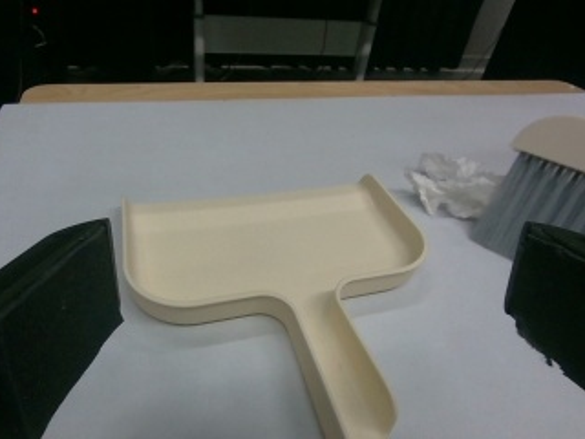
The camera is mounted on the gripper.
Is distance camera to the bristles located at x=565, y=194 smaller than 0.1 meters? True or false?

False.

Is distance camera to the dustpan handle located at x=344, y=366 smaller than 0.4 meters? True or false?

True.

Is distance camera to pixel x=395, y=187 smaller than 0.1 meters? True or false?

False.

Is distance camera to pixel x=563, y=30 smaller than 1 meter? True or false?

False.

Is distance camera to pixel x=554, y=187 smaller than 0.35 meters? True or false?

True.

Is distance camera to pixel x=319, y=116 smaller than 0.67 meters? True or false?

True.

